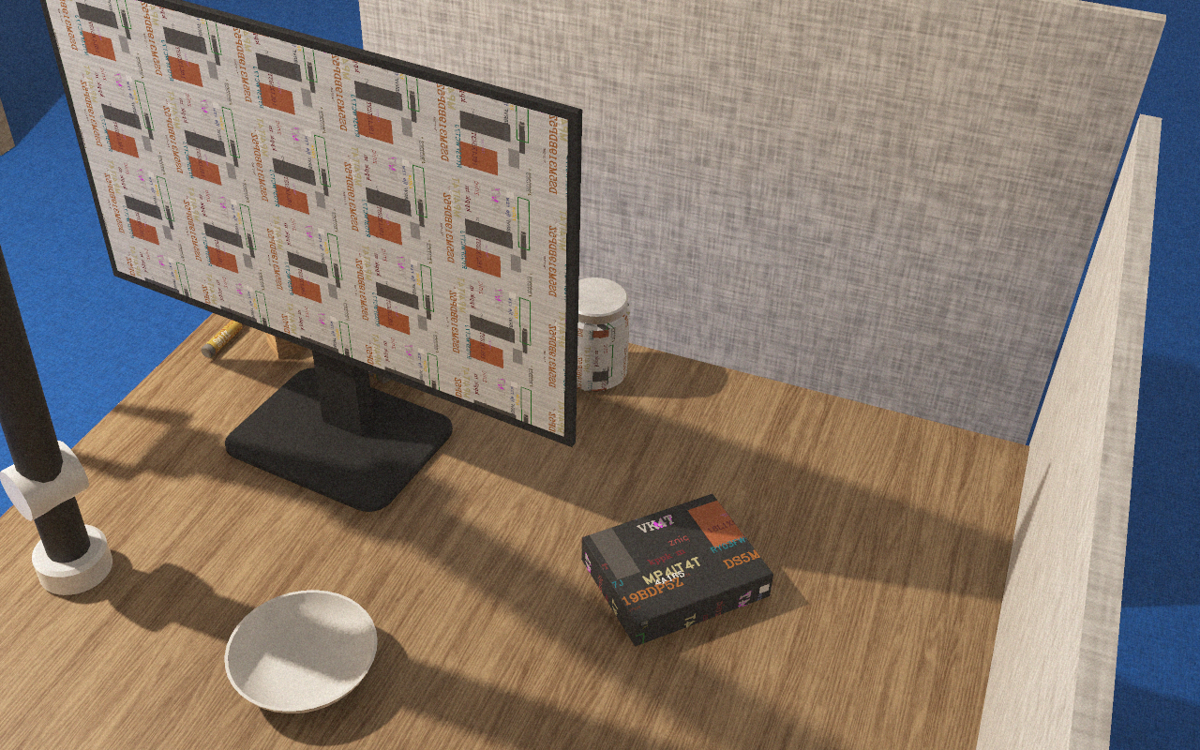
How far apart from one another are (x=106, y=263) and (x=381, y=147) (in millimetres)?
1844

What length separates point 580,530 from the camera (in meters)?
1.360

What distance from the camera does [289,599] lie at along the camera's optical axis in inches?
48.71

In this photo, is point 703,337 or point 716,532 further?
point 703,337

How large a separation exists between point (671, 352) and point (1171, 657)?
942 mm

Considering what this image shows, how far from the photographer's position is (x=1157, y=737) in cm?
191.3

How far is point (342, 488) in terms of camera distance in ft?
4.542

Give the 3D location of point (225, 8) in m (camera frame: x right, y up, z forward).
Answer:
(-1.123, 1.098, 3.796)

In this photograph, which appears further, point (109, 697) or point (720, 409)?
point (720, 409)

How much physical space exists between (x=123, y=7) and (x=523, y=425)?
558mm

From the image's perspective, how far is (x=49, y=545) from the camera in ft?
4.085

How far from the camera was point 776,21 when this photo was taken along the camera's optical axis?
159.7cm

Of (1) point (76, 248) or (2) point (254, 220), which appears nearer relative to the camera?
(2) point (254, 220)

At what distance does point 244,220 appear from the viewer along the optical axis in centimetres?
130.9

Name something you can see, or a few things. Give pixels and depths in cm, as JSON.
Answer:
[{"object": "box", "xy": [675, 568], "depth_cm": 127.5}, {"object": "monitor", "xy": [336, 226], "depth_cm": 124.9}]

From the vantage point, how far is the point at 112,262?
4.800 feet

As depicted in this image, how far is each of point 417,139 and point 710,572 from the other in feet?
1.680

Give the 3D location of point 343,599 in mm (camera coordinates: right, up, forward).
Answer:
(-250, -219, 1235)
